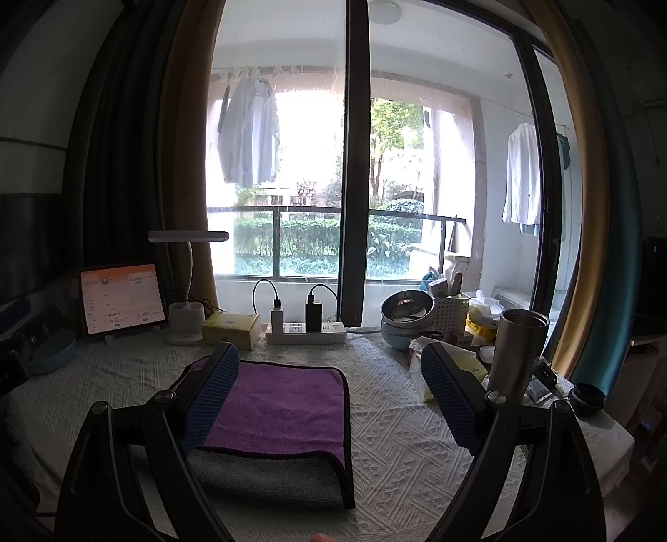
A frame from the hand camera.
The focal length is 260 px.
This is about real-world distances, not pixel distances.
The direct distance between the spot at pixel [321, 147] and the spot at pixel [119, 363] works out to 0.791 metres.
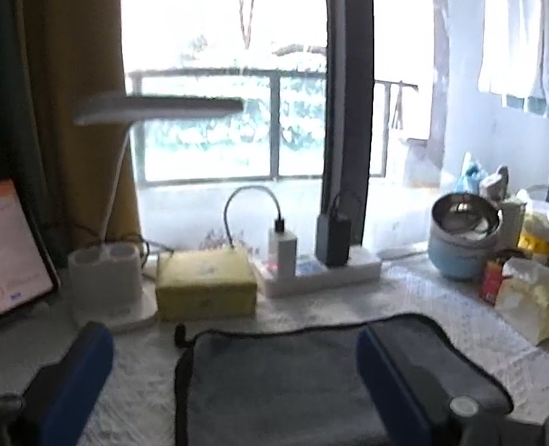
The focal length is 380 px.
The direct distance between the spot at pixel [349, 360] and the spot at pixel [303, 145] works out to 0.467 metres.
